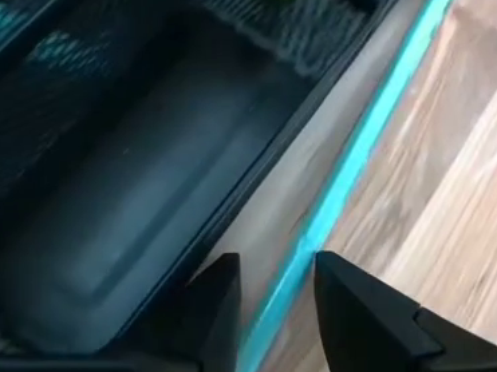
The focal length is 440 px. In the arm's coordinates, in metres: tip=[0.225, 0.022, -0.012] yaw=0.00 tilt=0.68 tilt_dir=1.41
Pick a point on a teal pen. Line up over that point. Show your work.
Teal pen: at (272, 335)
Going straight down, the gripper lands at: (281, 273)
Error right in the picture ~ -0.002 m
Error up in the picture ~ -0.015 m
Picture right, in the arm's axes = (cos(yaw), sin(yaw)) = (cos(0.00), sin(0.00)) = (1.000, 0.000)
Picture up, in the arm's axes = (-sin(yaw), cos(yaw)) = (0.000, 1.000)
Move = error right * picture right + error up * picture up = -0.002 * (1.000, 0.000) + (-0.015) * (0.000, 1.000) = (-0.002, -0.015) m
New position = tip + move = (0.225, 0.022) + (-0.002, -0.015) = (0.223, 0.007) m
Distance to move = sqrt((-0.002)**2 + (-0.015)**2) = 0.015 m
Lined up already (within 0.02 m)? 0.015 < 0.02, so yes
